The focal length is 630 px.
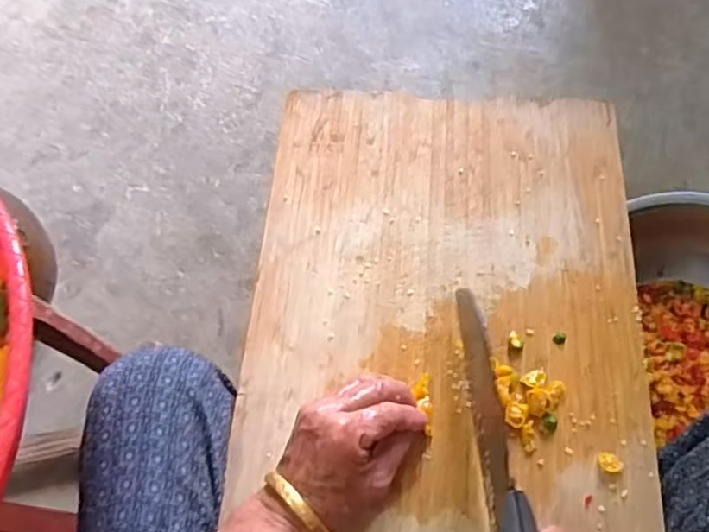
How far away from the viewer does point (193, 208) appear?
3.137ft

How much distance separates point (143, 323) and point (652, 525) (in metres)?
0.677

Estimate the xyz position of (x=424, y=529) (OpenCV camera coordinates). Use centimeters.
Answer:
(4.9, 18.4, 43.8)

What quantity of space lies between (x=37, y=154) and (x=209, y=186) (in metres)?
0.270

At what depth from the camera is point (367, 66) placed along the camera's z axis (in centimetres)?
103.7

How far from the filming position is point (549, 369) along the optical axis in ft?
1.565

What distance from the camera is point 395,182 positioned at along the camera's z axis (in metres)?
0.567

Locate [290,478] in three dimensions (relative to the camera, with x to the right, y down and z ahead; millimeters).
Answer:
(-39, 134, 409)

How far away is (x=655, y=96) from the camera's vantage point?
936 millimetres

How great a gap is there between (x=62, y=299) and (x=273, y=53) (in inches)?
19.38

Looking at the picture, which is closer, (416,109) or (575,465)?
(575,465)

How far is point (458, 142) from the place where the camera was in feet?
1.901

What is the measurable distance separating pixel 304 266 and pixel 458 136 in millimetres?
189

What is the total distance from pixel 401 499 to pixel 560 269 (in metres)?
0.223

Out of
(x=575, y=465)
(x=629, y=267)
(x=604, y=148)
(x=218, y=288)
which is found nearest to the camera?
(x=575, y=465)

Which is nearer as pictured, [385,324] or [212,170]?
[385,324]

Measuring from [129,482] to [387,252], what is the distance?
0.825 feet

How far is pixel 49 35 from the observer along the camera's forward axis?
3.709 feet

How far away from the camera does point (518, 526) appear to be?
353mm

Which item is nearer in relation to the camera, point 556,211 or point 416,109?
point 556,211

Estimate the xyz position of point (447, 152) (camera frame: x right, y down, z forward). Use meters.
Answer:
(0.086, -0.104, 0.574)

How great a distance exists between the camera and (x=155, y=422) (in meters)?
0.446

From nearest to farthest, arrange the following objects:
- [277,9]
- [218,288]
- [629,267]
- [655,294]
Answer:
1. [629,267]
2. [655,294]
3. [218,288]
4. [277,9]
